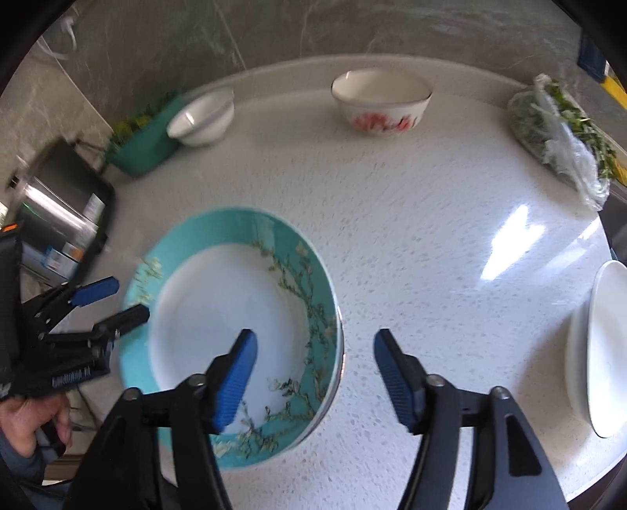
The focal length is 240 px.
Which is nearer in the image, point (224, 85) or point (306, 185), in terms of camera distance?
point (306, 185)

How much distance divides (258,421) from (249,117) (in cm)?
40.9

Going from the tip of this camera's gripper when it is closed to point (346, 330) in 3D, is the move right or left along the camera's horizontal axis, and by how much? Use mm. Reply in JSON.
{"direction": "right", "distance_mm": 25}

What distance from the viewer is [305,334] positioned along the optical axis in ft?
0.573

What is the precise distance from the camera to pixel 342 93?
0.235 m

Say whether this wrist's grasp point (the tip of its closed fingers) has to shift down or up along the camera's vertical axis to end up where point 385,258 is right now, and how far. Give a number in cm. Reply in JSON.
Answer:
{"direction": "up", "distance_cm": 4.9}

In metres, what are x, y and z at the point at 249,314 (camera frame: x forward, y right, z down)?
(0.196, -0.054, 0.035)

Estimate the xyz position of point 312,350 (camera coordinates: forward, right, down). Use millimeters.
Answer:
(165, -1, 55)

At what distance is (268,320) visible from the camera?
19.1 cm

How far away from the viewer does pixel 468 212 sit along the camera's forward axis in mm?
193

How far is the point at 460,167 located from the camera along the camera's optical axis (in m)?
0.211

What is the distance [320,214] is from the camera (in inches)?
8.89

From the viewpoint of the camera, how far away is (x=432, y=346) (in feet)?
0.528

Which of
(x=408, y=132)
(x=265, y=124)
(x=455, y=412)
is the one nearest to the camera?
(x=455, y=412)

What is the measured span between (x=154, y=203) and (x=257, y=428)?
0.335 m

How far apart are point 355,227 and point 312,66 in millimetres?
296

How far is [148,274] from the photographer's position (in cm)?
18.9

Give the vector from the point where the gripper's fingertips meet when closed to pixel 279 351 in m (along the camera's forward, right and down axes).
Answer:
(0.051, -0.027, 0.025)

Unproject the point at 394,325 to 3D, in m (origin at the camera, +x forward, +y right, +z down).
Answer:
(0.173, 0.063, 0.040)

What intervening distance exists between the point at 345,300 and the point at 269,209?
0.407ft

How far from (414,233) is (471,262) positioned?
0.060 metres

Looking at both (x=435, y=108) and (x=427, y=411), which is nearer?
(x=427, y=411)

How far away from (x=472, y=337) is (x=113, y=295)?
0.421m

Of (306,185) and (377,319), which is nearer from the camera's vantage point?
(377,319)

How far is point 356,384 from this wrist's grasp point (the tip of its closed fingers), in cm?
6.5

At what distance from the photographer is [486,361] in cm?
14.5

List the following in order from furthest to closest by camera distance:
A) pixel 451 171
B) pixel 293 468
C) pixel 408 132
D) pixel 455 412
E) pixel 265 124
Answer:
pixel 265 124
pixel 408 132
pixel 451 171
pixel 293 468
pixel 455 412
